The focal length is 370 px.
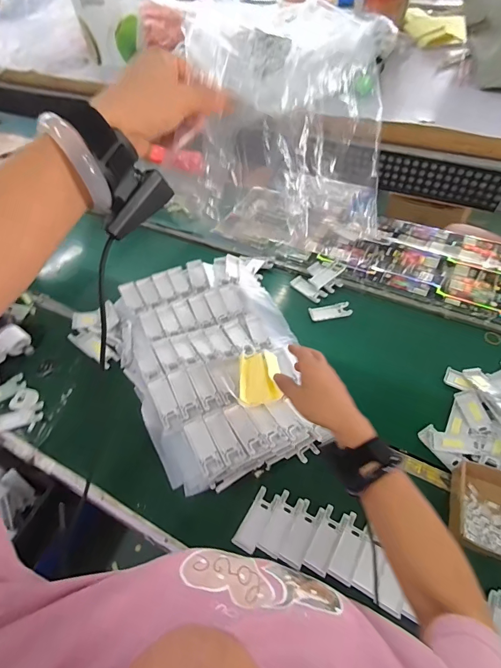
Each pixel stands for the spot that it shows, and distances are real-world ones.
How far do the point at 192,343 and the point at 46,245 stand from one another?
1.868ft

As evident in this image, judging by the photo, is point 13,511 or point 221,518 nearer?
point 221,518

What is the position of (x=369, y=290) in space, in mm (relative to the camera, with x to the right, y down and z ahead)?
(334, -122, 1037)

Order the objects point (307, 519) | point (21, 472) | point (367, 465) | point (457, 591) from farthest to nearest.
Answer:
point (21, 472) → point (307, 519) → point (367, 465) → point (457, 591)

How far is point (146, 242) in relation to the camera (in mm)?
1326

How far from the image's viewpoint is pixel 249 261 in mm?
1123

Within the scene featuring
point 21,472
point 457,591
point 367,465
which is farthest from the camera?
point 21,472

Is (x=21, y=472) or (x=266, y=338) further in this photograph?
(x=21, y=472)

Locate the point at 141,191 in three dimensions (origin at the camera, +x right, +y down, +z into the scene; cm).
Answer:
(-9.4, -12.4, 32.2)

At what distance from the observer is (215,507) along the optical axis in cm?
68.0

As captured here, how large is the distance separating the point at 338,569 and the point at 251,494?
7.32 inches

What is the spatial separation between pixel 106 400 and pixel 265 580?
2.030ft

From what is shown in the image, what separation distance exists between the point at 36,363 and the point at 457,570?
0.933 m

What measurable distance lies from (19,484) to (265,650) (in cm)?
112.2

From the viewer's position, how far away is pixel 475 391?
2.569 feet

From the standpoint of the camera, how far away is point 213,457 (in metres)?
0.664

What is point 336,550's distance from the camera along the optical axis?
0.625 metres

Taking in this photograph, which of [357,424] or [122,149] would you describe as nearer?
[122,149]

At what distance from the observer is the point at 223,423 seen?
2.297ft

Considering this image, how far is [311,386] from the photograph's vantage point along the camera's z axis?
46.0cm

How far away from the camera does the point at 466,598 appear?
1.044ft

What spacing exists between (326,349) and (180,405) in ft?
1.314

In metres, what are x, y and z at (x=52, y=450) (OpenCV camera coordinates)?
(-0.417, 0.246, 0.780)
